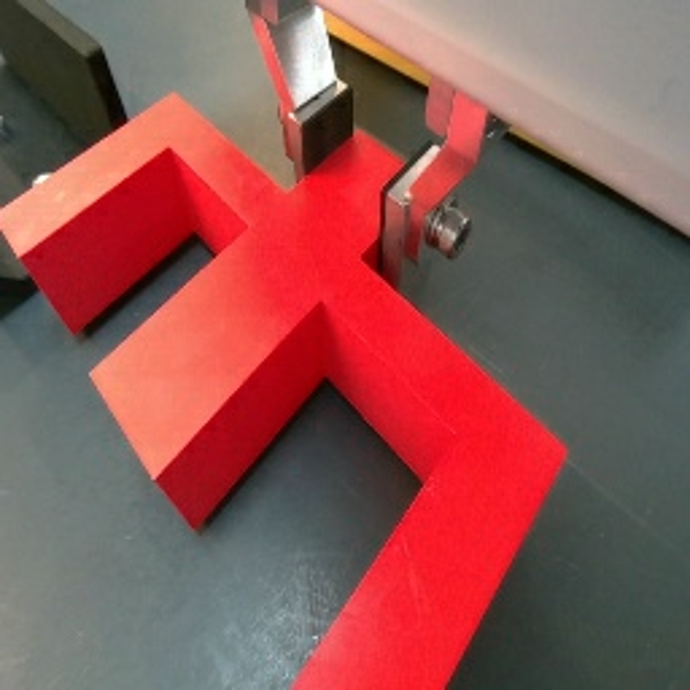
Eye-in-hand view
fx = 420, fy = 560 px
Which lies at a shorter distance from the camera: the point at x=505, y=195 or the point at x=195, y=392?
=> the point at x=195, y=392
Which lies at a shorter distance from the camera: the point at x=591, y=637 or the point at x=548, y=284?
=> the point at x=591, y=637
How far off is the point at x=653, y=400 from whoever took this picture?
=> 13.5 centimetres
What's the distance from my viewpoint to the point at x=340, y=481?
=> 12.6 centimetres
